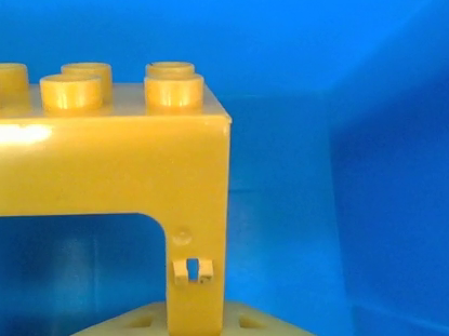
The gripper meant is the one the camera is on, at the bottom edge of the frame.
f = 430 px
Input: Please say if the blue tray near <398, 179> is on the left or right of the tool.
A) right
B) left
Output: A
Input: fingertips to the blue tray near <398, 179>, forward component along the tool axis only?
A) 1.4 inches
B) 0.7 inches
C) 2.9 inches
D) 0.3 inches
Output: A
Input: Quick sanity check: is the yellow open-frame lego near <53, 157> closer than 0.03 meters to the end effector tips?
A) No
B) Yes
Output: A
